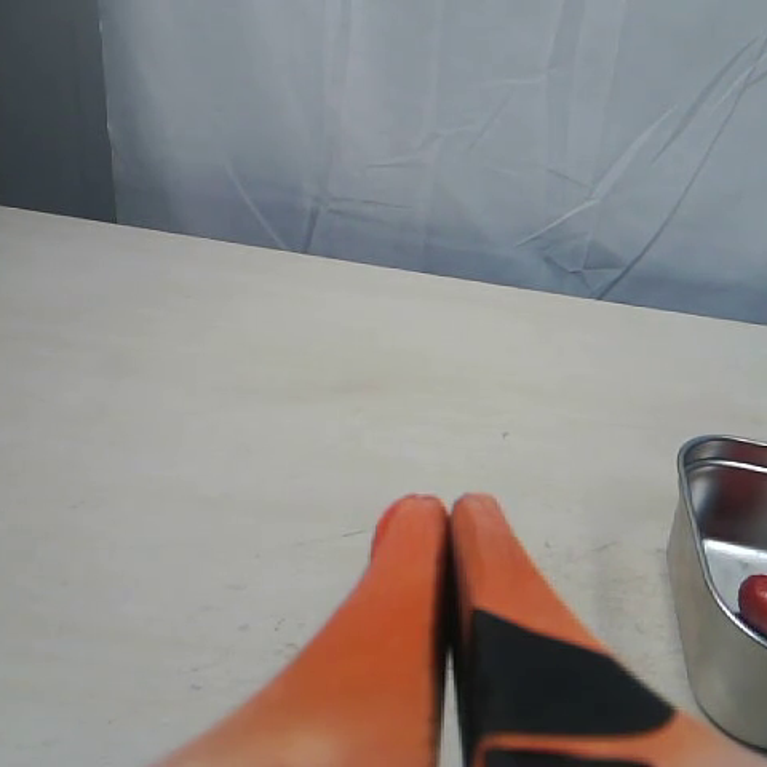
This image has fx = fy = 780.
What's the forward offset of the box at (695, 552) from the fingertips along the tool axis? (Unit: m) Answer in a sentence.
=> Along the gripper's pointing direction, the box at (695, 552) lies ahead of the fingertips by 0.193 metres.
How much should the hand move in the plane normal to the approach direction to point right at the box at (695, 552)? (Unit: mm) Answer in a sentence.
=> Aligning the claw with the box at (695, 552) in the gripper's own frame takes 111 millimetres right and 133 millimetres down.
